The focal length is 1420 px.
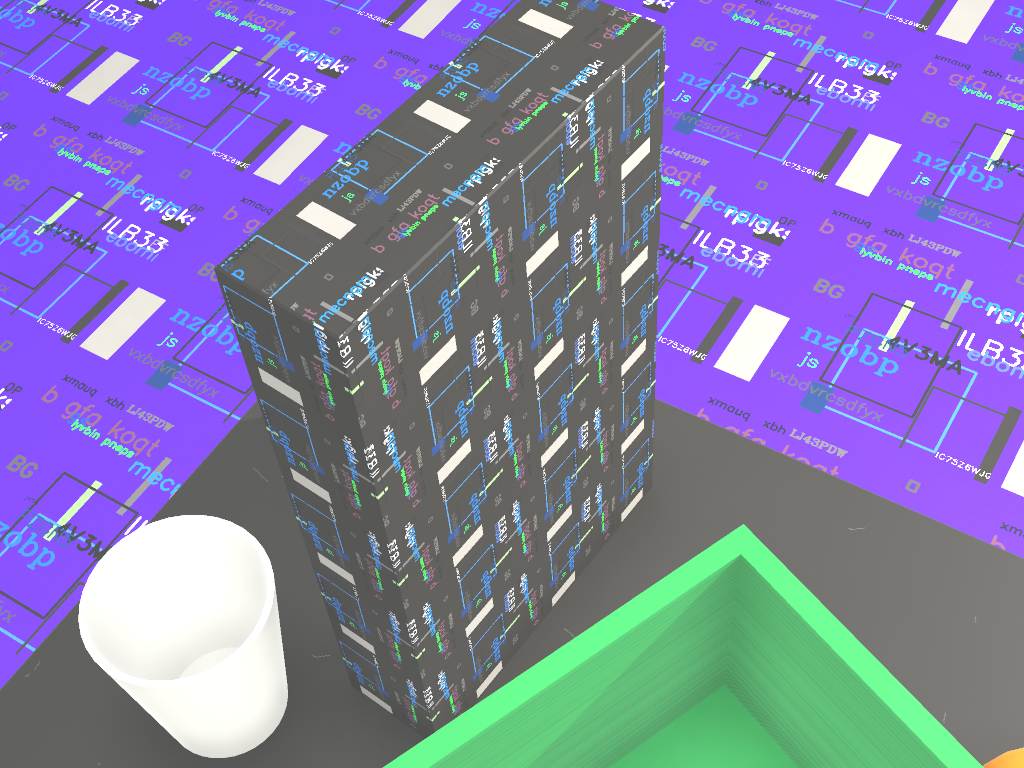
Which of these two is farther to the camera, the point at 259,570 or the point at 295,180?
the point at 295,180

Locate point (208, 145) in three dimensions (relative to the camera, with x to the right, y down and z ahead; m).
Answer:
(-0.482, -0.378, 2.252)

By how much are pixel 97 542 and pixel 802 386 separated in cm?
93.6

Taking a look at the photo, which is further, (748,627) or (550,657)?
(748,627)

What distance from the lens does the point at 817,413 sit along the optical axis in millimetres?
1856

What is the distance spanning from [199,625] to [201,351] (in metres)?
1.35

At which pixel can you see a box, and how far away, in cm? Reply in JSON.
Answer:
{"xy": [467, 348], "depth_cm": 49.6}

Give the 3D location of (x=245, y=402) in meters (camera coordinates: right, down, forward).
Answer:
(-0.361, 0.025, 1.925)

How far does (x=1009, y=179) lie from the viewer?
209.8 cm

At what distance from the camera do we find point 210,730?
24.64 inches

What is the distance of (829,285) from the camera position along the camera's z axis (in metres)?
1.99

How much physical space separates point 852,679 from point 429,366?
8.19 inches

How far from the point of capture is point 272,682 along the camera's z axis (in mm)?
633

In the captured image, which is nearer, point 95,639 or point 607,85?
point 607,85

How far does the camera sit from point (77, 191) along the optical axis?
7.232 ft

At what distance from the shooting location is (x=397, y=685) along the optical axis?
630mm

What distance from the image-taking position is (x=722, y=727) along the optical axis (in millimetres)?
651

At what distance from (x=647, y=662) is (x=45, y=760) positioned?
29.2 centimetres
